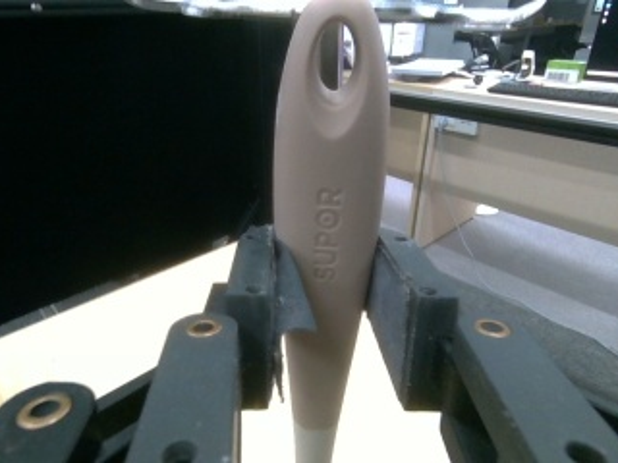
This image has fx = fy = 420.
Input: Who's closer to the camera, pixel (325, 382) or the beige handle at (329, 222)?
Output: beige handle at (329, 222)
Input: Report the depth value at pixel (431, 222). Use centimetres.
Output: 210.1
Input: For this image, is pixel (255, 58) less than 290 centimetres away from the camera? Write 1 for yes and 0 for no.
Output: 1
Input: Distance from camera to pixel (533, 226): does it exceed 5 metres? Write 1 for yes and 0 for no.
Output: 0
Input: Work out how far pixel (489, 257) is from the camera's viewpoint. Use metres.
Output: 2.173
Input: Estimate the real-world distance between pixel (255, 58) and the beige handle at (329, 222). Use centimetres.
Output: 138.8
